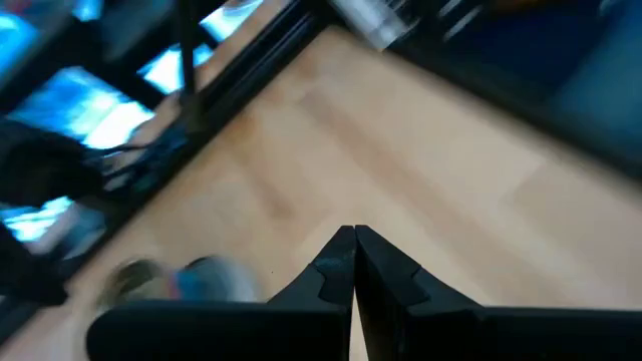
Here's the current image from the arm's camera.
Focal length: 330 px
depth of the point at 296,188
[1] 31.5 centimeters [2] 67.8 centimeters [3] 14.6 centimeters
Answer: 1
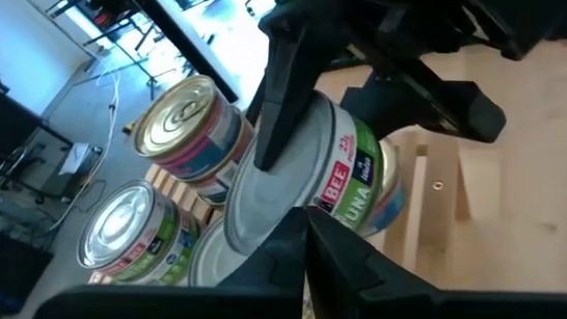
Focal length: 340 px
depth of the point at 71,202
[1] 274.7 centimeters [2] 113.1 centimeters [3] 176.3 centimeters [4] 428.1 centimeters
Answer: 1
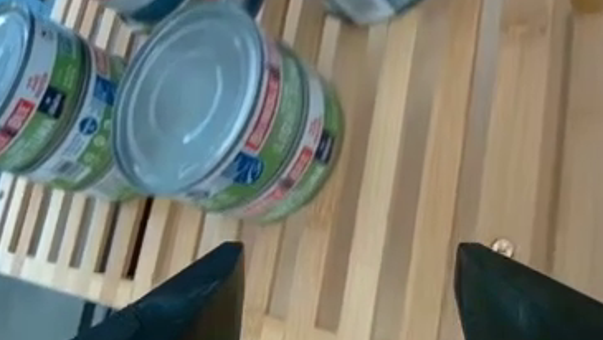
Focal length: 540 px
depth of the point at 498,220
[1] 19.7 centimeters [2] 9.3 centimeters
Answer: 1
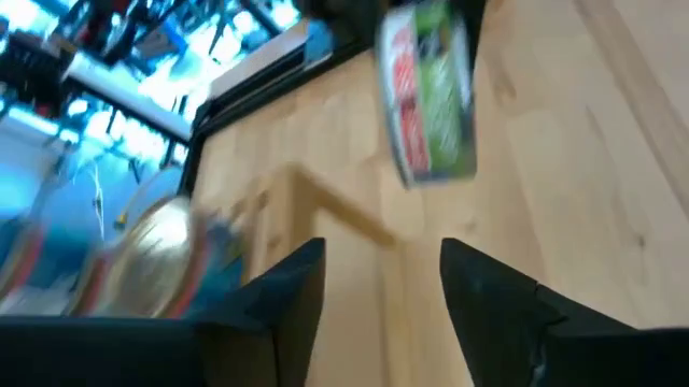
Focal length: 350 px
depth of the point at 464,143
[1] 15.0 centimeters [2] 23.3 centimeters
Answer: 1
